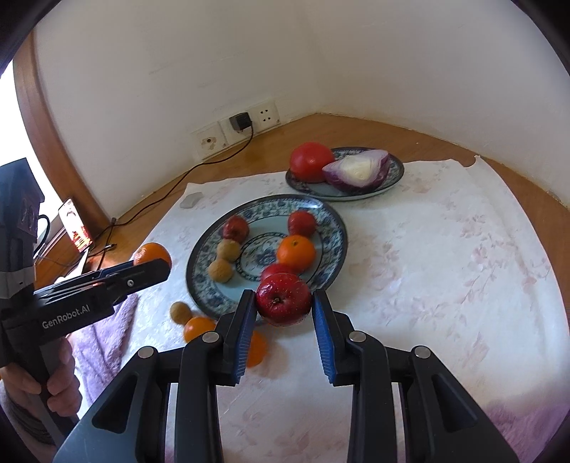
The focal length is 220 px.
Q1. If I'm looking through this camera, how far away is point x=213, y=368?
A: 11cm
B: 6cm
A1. B

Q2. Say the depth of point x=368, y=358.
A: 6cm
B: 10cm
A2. A

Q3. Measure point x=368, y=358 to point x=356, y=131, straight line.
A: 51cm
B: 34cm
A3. A

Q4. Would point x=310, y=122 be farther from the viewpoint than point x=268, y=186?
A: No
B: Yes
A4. B

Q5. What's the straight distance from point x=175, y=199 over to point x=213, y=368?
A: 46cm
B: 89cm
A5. A

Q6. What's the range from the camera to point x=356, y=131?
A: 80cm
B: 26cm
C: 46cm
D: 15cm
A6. C

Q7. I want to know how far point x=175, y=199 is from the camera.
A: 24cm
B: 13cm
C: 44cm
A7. C

